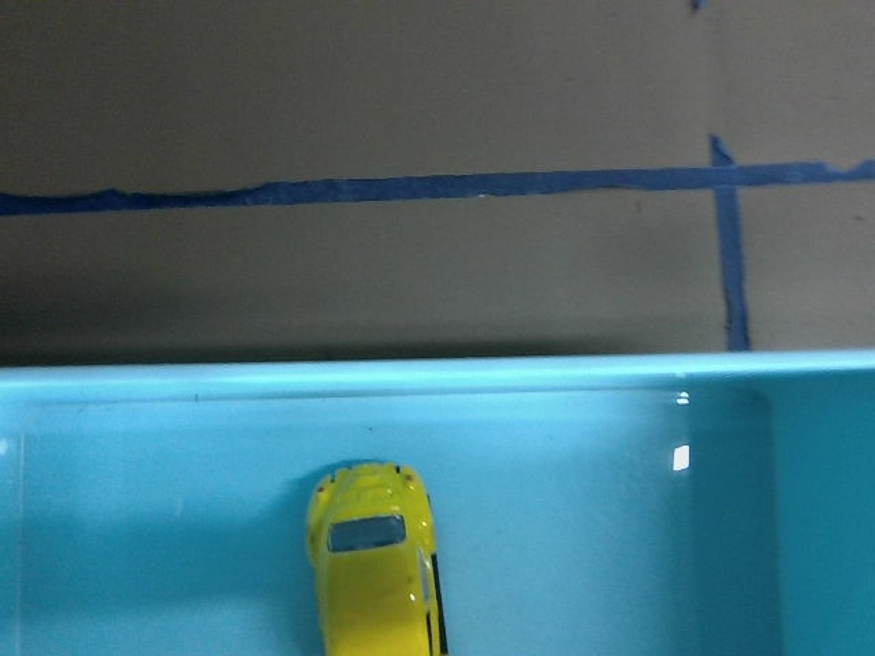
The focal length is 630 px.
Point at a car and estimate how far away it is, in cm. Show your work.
Location: (372, 550)
Endpoints: (314, 568), (435, 555)
Size in pixels = √((435 - 314)² + (568 - 555)²) = 122 px
True size ≈ 4.3 cm
Depth = focal length × true size / size in pixels = 630 × 4.3 / 122 = 22.2 cm
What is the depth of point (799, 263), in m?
0.271
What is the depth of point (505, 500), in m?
0.255
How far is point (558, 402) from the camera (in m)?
0.259
